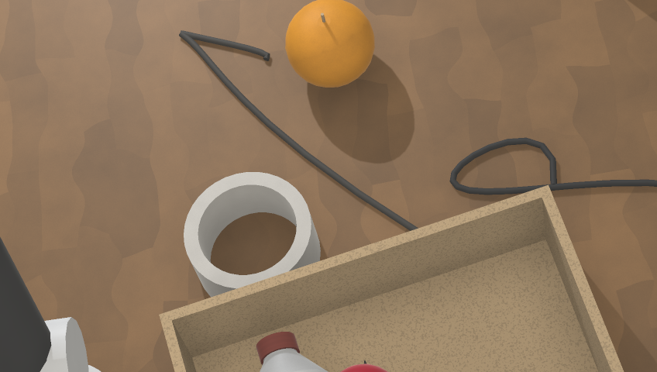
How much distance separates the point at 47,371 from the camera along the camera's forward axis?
1282mm

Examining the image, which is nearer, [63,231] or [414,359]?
[414,359]

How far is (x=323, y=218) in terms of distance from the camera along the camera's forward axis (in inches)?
58.01

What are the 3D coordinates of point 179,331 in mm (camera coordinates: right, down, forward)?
(-110, 107, 1388)

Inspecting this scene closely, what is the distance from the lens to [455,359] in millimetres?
1401

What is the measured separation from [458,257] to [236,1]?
0.316 m

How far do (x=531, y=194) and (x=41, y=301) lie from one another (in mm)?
397

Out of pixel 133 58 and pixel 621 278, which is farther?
pixel 133 58

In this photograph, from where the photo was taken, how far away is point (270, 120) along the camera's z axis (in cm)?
151.7

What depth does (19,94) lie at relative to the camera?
156.7 centimetres

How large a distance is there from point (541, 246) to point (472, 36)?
20.0 centimetres

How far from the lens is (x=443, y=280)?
143.2 centimetres

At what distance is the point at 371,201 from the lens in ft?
4.819

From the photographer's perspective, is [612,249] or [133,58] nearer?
[612,249]

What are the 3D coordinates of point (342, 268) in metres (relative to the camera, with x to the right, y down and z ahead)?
(0.010, 0.060, 1.377)

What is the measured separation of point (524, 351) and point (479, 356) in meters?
0.033

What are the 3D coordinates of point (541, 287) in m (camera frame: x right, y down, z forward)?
(0.161, 0.077, 1.417)

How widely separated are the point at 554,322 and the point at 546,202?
0.316 feet

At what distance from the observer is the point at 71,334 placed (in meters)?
1.307

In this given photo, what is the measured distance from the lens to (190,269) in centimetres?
147.0

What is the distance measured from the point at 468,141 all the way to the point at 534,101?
6.3 cm
